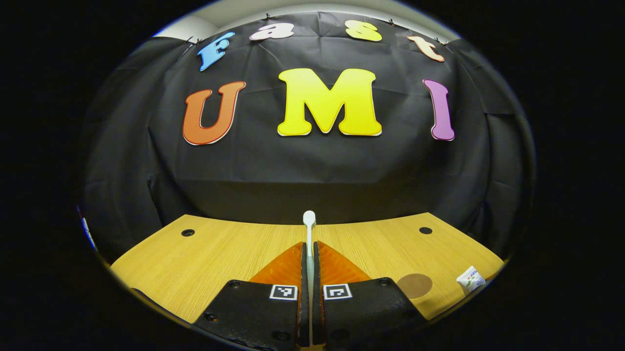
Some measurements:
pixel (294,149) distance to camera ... 46 centimetres
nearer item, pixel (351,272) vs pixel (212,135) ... Pixel (351,272)
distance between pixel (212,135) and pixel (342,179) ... 47 centimetres
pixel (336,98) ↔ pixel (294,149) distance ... 24 centimetres
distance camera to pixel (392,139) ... 45 centimetres
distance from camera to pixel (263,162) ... 46 centimetres
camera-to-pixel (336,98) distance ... 44 centimetres
